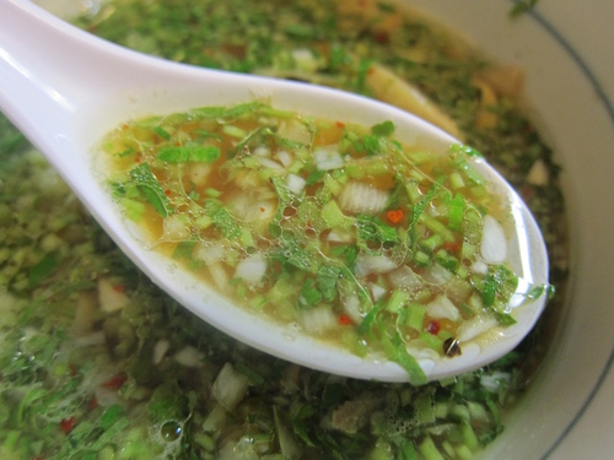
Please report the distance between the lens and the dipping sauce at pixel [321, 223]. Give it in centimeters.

Close to 12.1 centimeters.

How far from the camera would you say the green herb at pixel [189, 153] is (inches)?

Approximately 4.9 inches.

